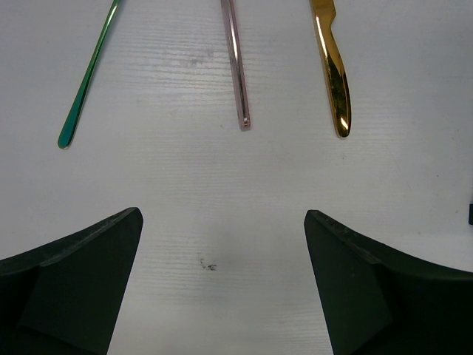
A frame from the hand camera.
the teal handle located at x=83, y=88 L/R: left
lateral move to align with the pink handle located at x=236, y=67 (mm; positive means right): +8
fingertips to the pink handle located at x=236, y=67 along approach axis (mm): 152
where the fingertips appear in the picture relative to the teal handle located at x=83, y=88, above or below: below
